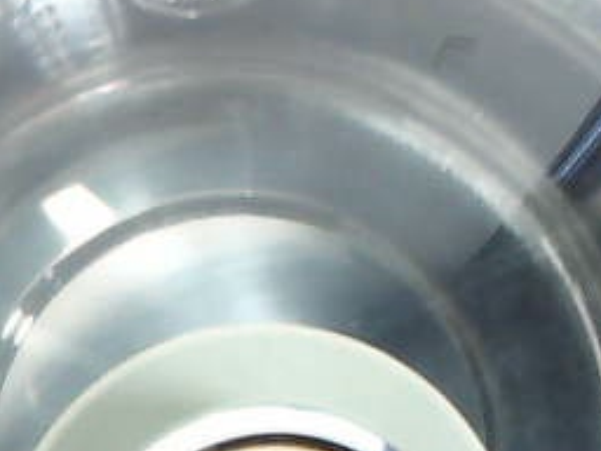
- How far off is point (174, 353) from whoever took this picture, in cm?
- Close to 11.4 cm.
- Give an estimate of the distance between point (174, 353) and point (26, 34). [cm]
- Around 8.1 cm, point to point.
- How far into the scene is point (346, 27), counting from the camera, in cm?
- That's 18.7 cm.
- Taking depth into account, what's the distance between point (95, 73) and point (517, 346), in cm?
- About 10.8 cm, straight-line.
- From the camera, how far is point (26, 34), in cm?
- Around 17.5 cm.
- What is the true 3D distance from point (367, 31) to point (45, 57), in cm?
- It comes to 5.4 cm.
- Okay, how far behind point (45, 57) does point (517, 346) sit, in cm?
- Depth difference is 5.3 cm.
